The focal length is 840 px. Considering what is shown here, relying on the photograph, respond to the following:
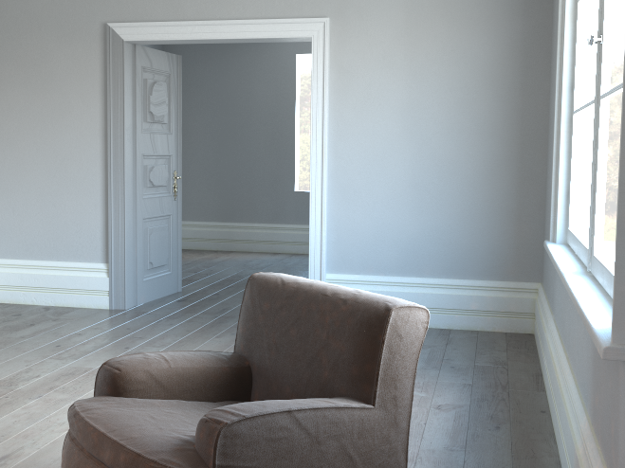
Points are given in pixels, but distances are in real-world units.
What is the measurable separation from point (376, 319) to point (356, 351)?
114 millimetres

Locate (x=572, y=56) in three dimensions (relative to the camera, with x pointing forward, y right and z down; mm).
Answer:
(4355, 1341, -918)

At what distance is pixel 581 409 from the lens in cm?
299

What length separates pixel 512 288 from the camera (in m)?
5.90

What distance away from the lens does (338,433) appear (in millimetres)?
2386

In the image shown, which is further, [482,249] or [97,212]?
[97,212]

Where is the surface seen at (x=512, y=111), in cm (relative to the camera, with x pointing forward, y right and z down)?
(581, 138, -85)

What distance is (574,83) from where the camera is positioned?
430 cm

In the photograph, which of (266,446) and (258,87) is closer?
(266,446)

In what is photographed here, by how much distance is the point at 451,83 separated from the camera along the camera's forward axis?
19.3ft

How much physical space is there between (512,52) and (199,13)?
90.1 inches

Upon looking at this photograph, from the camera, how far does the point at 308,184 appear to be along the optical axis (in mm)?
12697

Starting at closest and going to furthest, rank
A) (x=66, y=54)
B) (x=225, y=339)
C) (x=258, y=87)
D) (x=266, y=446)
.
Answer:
(x=266, y=446) < (x=225, y=339) < (x=66, y=54) < (x=258, y=87)

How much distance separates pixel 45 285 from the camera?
6653 millimetres

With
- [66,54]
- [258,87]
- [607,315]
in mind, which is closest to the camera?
[607,315]

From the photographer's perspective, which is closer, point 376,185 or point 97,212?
point 376,185

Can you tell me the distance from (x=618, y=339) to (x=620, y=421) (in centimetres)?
25

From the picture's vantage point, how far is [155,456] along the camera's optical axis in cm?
220

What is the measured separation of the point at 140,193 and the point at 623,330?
5117 mm

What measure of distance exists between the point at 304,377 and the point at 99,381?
2.23 ft

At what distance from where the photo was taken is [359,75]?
6013 millimetres

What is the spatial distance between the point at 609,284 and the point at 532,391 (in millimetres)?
1814

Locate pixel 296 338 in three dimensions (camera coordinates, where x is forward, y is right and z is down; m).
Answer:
(2.76, -0.05, 0.34)
